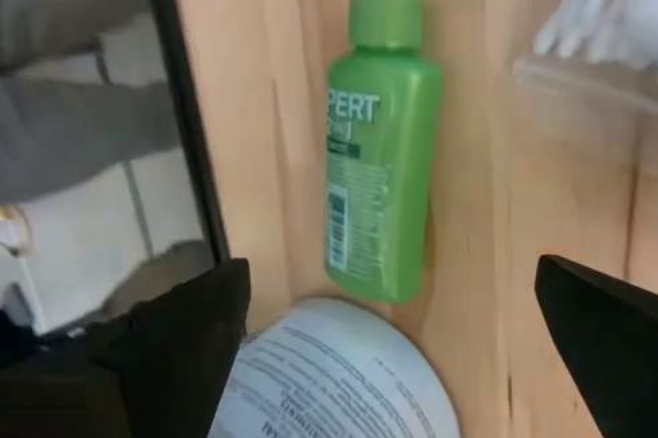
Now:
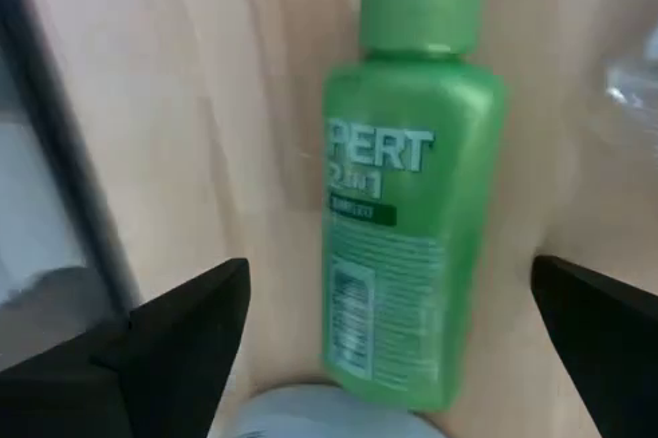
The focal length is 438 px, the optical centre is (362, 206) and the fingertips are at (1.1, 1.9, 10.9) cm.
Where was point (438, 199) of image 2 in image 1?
[385, 143]
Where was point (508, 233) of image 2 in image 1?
[462, 186]
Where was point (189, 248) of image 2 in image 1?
[258, 188]
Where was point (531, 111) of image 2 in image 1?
[471, 93]
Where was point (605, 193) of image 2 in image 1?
[524, 156]
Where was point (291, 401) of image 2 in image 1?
[312, 306]
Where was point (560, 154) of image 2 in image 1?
[492, 125]
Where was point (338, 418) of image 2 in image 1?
[342, 321]
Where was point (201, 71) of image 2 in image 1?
[273, 63]
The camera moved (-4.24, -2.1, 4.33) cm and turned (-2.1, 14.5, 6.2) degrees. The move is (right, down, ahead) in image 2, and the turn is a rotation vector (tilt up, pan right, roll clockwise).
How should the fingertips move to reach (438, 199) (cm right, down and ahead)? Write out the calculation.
Same point in image 1: (385, 143)
Lens distortion: small
Corrected for the turn = (385, 143) rotated by (2.1, -14.5, -6.2) degrees = (265, 129)
Shift in x = 265 - 438 = -173 px
Pixels from centre = 265 - 362 = -97 px
Depth = (focal length × move right - pixels from centre × move ahead) / shift = (438 × (-4.24) - (-97) × 4.33) / (-173) = (-1857.12 - (-420.01)) / (-173) = -1437.11 / (-173) = 8.3 cm
Right of the camera = (x - centre x) × depth / focal length = (438 - 362) × 8.3 / 438 = 1.4 cm
Down from the camera = (y - centre y) × depth / focal length = (199 - 206) × 8.3 / 438 = -0.1 cm
From the fingertips = (right, down, depth) - fingertips = (1.4, -0.1, 8.3) - (1.1, 1.9, 10.9) = (0.3, -2.0, -2.6) cm
Is that point where the fingertips would close? no
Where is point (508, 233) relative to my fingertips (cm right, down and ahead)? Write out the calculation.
Same point in image 1: (462, 186)
Lens distortion: small
Corrected for the turn = (462, 186) rotated by (2.1, -14.5, -6.2) degrees = (346, 166)
Shift in x = 346 - 508 = -162 px
Pixels from centre = 346 - 362 = -16 px
Depth = (focal length × move right - pixels from centre × move ahead) / shift = (438 × (-4.24) - (-16) × 4.33) / (-162) = (-1857.12 - (-69.28)) / (-162) = -1787.84 / (-162) = 11.0 cm
Right of the camera = (x - centre x) × depth / focal length = (508 - 362) × 11.0 / 438 = 3.7 cm
Down from the camera = (y - centre y) × depth / focal length = (233 - 206) × 11.0 / 438 = 0.7 cm
From the fingertips = (right, down, depth) - fingertips = (3.7, 0.7, 11.0) - (1.1, 1.9, 10.9) = (2.6, -1.2, 0.1) cm
Is that point where the fingertips would close? maybe
